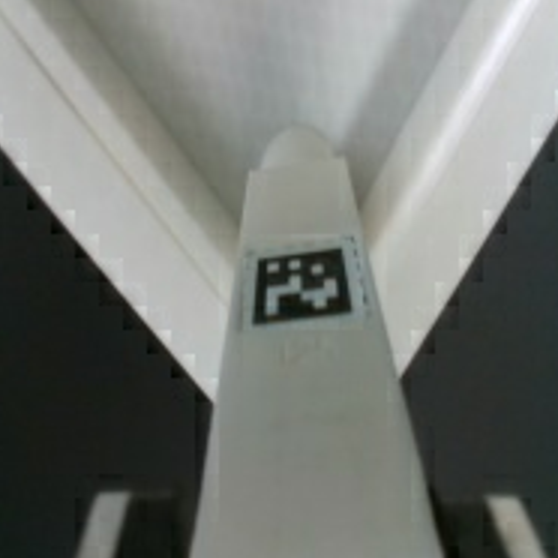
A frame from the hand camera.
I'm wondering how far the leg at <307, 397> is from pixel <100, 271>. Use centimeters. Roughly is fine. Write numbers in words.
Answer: Fourteen centimetres.
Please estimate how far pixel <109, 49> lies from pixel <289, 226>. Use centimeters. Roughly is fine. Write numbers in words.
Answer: Nine centimetres.
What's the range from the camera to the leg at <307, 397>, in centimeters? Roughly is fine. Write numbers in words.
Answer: Eight centimetres.
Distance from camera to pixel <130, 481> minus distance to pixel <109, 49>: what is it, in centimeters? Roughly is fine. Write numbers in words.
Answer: Five centimetres.
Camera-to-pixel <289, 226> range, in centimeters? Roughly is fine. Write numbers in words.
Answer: Twelve centimetres.
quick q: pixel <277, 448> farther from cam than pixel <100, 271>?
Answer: No.
